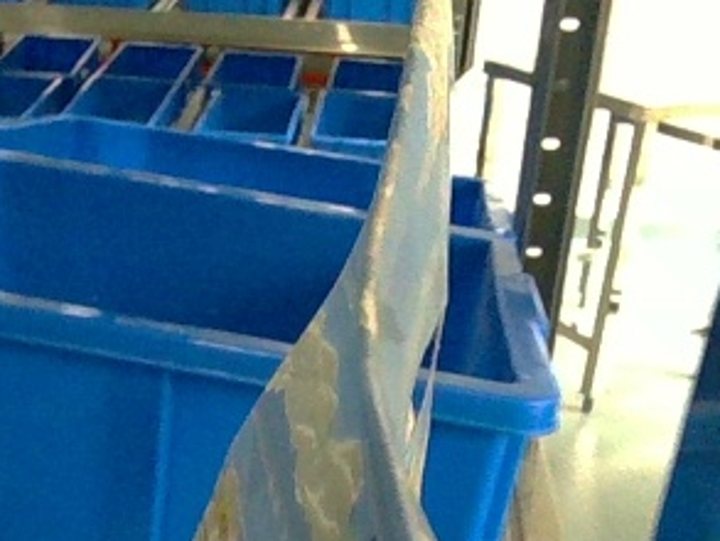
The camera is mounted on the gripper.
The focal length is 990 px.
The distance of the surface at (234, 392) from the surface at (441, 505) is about 9.1 cm.
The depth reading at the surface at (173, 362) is 35.4 cm.
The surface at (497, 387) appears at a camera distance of 36.4 cm.
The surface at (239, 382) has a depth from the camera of 35.7 cm.
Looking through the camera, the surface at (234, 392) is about 35.8 cm away.
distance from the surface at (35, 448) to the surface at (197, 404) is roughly 6.7 cm
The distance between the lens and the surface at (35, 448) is 36.6 cm.
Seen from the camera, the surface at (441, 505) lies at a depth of 37.5 cm.
